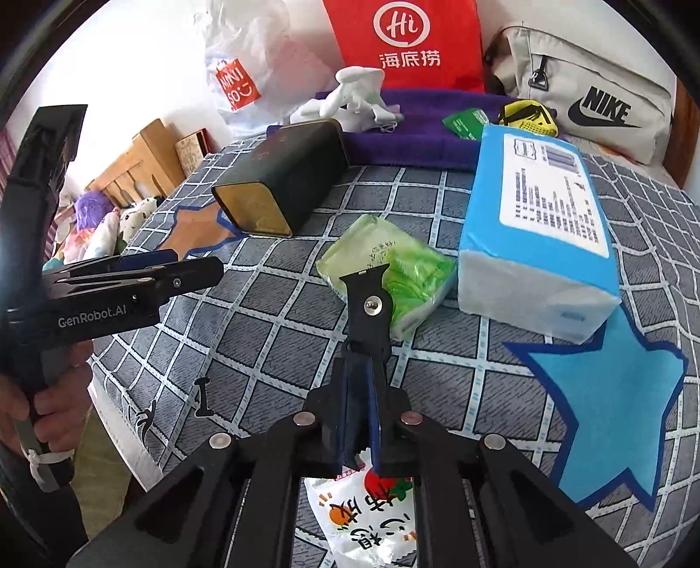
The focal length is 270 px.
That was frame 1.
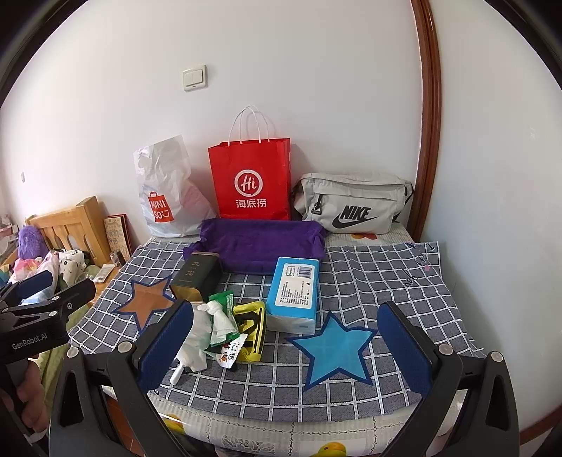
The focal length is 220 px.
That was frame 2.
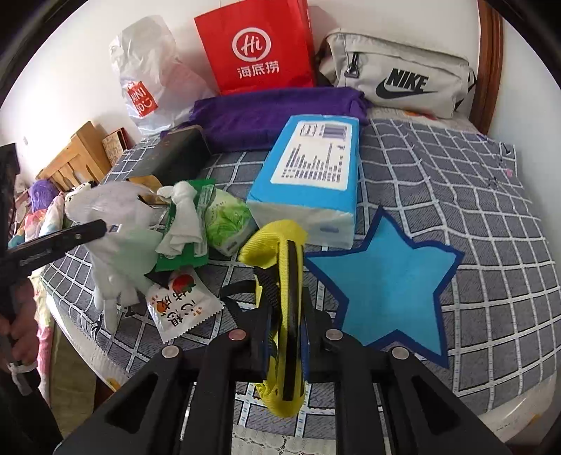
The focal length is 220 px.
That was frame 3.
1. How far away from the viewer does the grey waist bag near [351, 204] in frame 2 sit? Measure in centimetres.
61.1
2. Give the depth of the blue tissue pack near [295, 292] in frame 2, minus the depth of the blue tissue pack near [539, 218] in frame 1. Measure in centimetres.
28.1
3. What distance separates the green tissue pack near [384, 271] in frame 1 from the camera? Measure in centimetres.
15.1
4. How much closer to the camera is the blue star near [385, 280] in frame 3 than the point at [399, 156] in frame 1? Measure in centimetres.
7.3
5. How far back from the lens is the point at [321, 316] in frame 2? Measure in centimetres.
40.4
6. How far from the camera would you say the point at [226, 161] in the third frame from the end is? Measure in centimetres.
38.5
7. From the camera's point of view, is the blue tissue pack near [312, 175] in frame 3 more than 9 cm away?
yes
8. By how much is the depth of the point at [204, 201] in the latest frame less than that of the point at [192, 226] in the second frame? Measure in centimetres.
41.8
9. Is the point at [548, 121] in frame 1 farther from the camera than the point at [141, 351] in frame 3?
yes
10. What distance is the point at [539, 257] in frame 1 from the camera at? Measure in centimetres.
9.8
